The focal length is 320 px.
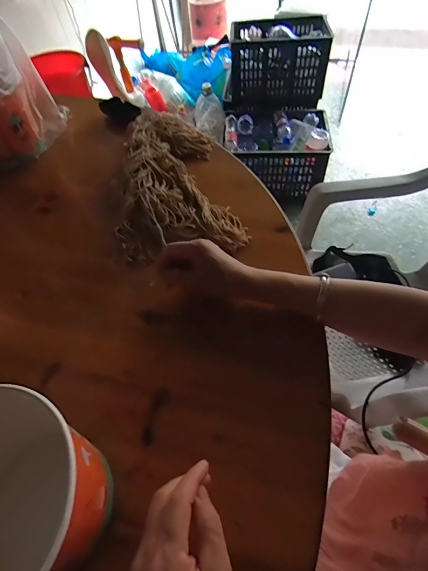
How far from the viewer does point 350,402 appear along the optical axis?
26.58 inches

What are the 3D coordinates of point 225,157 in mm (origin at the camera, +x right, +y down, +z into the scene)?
(22, -247, 630)

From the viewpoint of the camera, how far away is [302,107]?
5.250 feet

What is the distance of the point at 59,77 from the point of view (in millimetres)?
1207

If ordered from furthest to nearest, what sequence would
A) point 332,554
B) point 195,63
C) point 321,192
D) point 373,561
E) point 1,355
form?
point 195,63
point 321,192
point 1,355
point 332,554
point 373,561

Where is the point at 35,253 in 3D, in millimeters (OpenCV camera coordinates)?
(-296, -52, 538)

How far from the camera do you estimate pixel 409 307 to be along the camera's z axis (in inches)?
14.04

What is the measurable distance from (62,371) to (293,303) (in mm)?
299

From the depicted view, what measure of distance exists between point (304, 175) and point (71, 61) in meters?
1.049

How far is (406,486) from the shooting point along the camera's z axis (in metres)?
0.341

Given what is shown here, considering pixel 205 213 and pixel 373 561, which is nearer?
pixel 373 561

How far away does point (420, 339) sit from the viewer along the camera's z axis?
366mm

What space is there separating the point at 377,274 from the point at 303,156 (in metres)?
0.768

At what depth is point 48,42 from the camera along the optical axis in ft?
5.037

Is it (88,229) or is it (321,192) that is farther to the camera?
(321,192)

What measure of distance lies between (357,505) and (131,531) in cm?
26.0

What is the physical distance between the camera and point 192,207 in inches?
20.67

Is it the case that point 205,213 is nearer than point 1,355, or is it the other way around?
point 1,355

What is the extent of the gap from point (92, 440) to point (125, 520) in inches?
3.36

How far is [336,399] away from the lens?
2.237ft

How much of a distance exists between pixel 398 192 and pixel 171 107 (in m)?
1.539

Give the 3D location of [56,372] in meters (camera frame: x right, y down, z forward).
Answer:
(-0.197, 0.108, 0.407)

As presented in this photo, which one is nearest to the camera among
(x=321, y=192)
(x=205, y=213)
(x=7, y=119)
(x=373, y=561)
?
(x=373, y=561)
